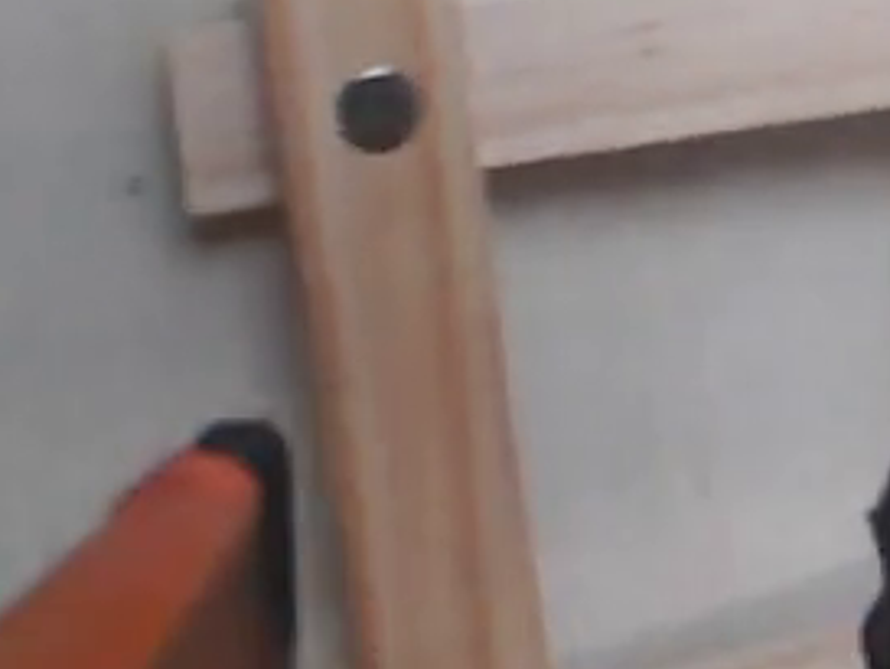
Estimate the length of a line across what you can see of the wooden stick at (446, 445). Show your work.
Actual size ~ 1.7 cm
Edge pixels: (331, 464), (508, 436)
Apparent size = sqrt((508 - 331)**2 + (464 - 436)**2) = 179 px
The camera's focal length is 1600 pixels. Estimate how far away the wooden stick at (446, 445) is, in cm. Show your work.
Depth = focal length * actual size / apparent size = 1600 * 1.7 / 179 = 15.2 cm
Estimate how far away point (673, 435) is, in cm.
17.2
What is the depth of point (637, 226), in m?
0.167
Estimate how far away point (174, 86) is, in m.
0.149
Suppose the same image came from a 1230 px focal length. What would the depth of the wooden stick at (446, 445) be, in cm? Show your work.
Depth = focal length * actual size / apparent size = 1230 * 1.7 / 179 = 11.7 cm
